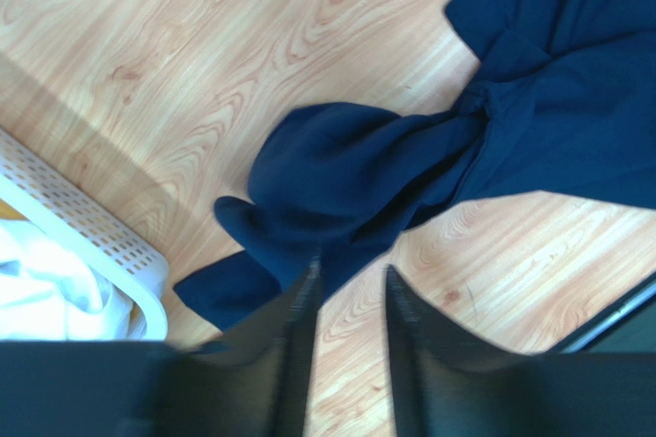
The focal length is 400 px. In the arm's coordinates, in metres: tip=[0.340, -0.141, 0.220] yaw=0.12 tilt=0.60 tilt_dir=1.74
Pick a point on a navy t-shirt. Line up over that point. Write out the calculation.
Navy t-shirt: pixel (361, 173)
Spot straight below the gripper: (360, 187)
Error right in the image: about 0.000 m
Error up in the image: about 0.011 m
Image right, in the arm's axes = (cos(yaw), sin(yaw)) = (cos(0.12), sin(0.12)) = (0.993, 0.120)
Image up, in the arm's axes = (-sin(yaw), cos(yaw)) = (-0.120, 0.993)
Move = error right * image right + error up * image up = 0.000 * (0.993, 0.120) + 0.011 * (-0.120, 0.993) = (-0.001, 0.011) m
Goal = tip + move = (0.340, -0.141) + (-0.001, 0.011) = (0.339, -0.130) m
Length of the move = sqrt((-0.001)^2 + 0.011^2) = 0.011 m
Already lined up (within 0.02 m)? 0.011 < 0.02, so yes
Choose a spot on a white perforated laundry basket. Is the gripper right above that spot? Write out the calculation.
White perforated laundry basket: pixel (79, 232)
Spot straight below the gripper: (360, 187)
Error right in the image: about -0.187 m
Error up in the image: about -0.021 m
Image right, in the arm's axes = (cos(yaw), sin(yaw)) = (cos(0.12), sin(0.12)) = (0.993, 0.120)
Image up, in the arm's axes = (-sin(yaw), cos(yaw)) = (-0.120, 0.993)
Move = error right * image right + error up * image up = -0.187 * (0.993, 0.120) + (-0.021) * (-0.120, 0.993) = (-0.183, -0.043) m
Goal = tip + move = (0.340, -0.141) + (-0.183, -0.043) = (0.157, -0.184) m
Length of the move = sqrt((-0.183)^2 + (-0.043)^2) = 0.188 m
Lined up (within 0.02 m)? 0.188 >= 0.02, so no
